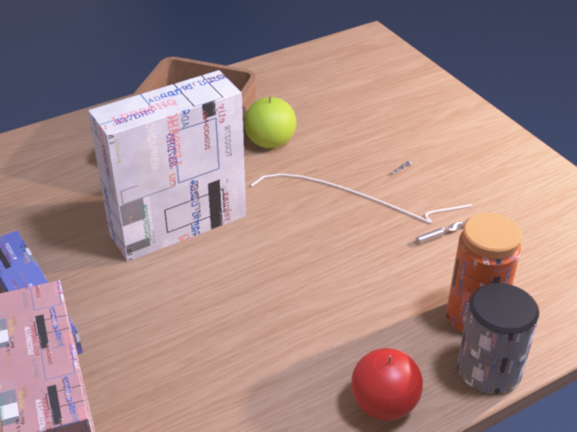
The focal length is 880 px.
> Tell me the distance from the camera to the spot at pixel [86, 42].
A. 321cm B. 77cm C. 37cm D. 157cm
A. 321cm
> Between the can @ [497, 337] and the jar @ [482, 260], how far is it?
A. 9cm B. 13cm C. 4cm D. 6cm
A. 9cm
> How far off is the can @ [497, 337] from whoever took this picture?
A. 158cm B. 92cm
B. 92cm
